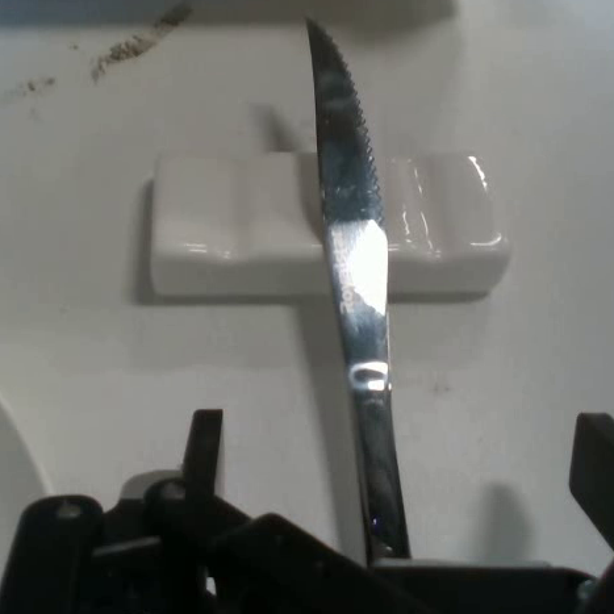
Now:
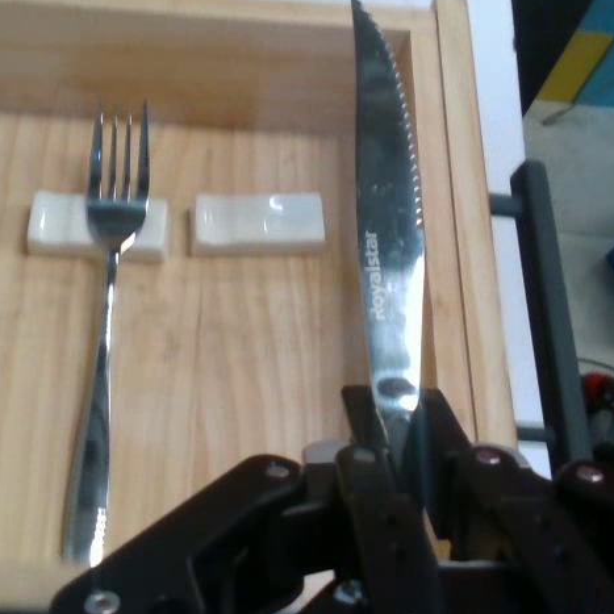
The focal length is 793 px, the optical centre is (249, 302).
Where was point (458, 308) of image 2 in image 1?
out of view
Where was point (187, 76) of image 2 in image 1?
out of view
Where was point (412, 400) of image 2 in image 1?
moved
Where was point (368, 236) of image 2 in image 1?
moved
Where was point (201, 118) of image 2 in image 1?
out of view
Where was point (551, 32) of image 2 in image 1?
out of view
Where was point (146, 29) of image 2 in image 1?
out of view
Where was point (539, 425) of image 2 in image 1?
out of view
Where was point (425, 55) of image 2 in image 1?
out of view
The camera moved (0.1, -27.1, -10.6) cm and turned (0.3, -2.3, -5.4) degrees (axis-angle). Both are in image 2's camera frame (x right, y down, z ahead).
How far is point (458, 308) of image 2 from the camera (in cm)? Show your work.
Same point in image 1: out of view, so can't triangulate
Depth by eye ~ 34.7 cm
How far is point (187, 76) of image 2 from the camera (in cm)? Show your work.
Same point in image 1: out of view, so can't triangulate
Depth by eye ~ 43.4 cm
